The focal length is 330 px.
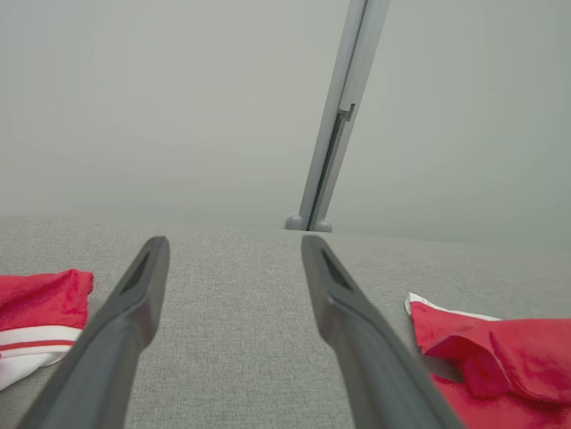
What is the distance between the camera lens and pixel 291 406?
0.718 feet

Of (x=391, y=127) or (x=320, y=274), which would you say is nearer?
(x=320, y=274)

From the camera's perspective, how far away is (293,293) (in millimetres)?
324

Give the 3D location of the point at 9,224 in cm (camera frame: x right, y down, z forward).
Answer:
(-33.3, 1.1, 36.0)

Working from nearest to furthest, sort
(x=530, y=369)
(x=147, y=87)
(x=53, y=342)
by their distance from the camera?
1. (x=53, y=342)
2. (x=530, y=369)
3. (x=147, y=87)

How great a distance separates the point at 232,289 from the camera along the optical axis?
312 mm

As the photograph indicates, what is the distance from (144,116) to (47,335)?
1.701 ft

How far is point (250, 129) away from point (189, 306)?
0.474 meters

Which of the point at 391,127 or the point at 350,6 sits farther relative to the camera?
the point at 391,127

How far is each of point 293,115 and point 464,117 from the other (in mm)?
355

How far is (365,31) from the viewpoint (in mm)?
633

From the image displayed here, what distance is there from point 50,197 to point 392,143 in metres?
0.740

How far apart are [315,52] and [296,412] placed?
60.5 cm

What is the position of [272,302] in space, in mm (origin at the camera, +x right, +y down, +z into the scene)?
(-12, 81, 307)

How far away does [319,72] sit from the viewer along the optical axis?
2.156ft

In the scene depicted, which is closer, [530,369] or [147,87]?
[530,369]

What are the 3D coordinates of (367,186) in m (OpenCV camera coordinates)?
(0.180, -0.061, 0.777)

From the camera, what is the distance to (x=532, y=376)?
0.770 ft

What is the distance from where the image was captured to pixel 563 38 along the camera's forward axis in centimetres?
69.5

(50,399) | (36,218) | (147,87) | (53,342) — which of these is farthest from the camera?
(147,87)

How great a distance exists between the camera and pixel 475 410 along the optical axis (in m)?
0.230

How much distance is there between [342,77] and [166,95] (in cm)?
34.1

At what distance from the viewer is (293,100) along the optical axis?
26.43 inches
